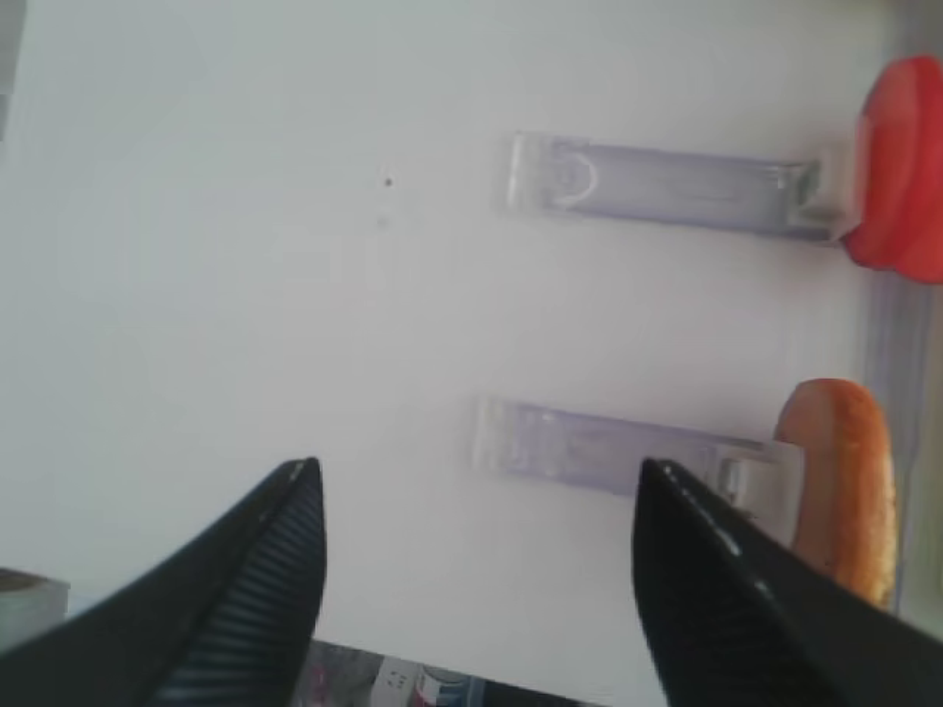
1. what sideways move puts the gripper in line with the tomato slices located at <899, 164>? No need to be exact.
right by 0.16m
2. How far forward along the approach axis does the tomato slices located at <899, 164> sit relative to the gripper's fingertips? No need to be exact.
0.17m
